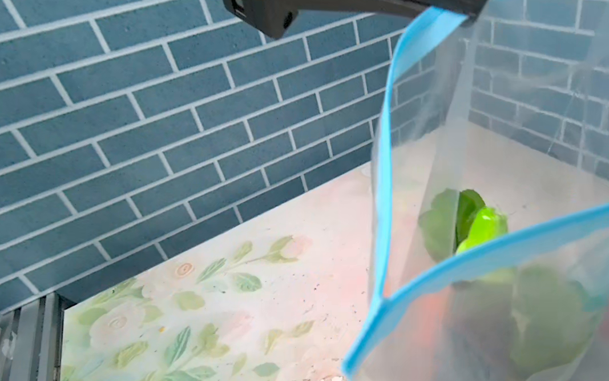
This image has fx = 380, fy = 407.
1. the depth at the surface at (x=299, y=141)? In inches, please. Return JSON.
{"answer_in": 27.0}
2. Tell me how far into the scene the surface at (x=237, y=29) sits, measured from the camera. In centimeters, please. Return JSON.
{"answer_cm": 58.1}
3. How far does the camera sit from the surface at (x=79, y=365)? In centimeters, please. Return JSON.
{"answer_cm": 49.6}
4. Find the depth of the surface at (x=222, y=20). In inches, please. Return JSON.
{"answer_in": 22.4}
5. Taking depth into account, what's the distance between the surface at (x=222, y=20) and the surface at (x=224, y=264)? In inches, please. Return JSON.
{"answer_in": 12.3}
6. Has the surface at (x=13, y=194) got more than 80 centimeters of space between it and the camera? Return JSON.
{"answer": false}
